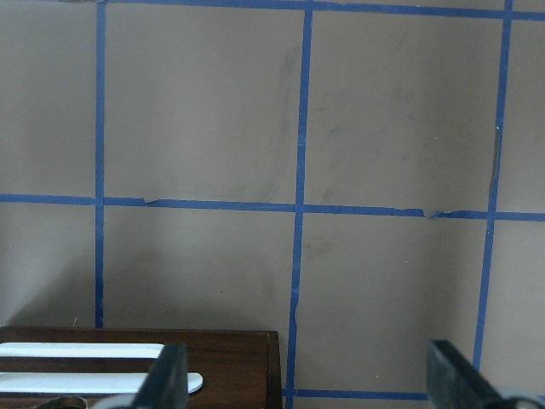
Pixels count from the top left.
Operator: Tell me the distance from the viewpoint to the spot at [350, 325]. Round it.
Robot: 50 cm
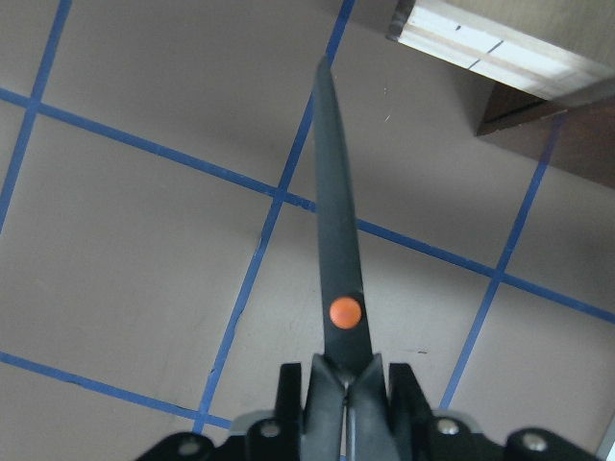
Operator: Tell me the distance from the viewpoint to the spot at [13, 419]. Round it.
Robot: 44 cm
